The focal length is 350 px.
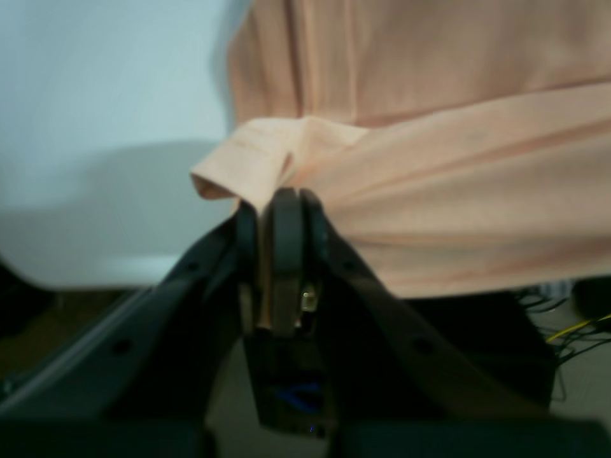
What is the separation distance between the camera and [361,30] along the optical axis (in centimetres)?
15.6

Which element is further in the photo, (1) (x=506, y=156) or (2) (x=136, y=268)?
(2) (x=136, y=268)

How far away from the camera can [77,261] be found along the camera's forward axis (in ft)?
0.786

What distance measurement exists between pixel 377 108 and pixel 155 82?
0.116 meters

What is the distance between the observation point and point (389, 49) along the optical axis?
0.520ft

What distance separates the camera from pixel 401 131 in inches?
6.56

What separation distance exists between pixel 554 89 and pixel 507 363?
47.2 cm

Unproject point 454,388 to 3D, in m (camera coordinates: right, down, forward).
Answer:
(0.023, 0.025, 0.056)

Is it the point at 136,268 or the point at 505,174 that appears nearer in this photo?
the point at 505,174

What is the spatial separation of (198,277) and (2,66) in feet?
0.755

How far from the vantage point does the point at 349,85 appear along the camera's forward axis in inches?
6.53

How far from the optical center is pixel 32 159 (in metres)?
0.217

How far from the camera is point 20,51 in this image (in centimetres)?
19.1

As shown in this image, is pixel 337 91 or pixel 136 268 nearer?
pixel 337 91

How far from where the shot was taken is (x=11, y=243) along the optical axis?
252mm

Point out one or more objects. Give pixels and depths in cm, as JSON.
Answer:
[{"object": "T-shirt", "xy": [467, 210], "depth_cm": 16.7}]

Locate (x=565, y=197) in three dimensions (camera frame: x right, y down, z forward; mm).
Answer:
(109, -13, 155)
